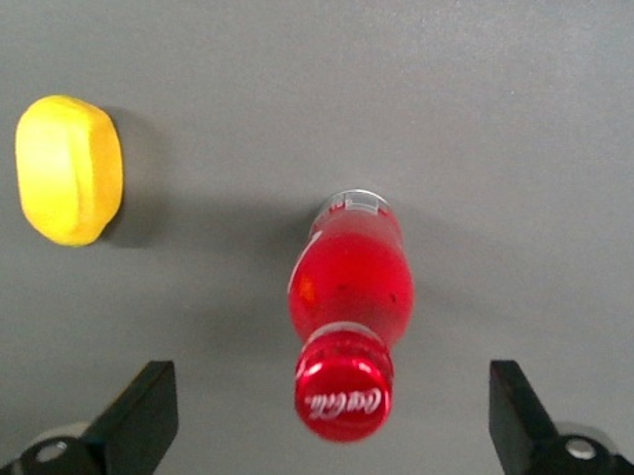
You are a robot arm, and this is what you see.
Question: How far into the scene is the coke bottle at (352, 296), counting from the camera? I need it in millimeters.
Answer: 173

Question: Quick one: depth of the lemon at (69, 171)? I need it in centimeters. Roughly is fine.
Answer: 27

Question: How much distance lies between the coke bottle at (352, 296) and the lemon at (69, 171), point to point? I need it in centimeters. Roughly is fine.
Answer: 18

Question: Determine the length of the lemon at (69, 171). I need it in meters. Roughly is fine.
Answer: 0.08

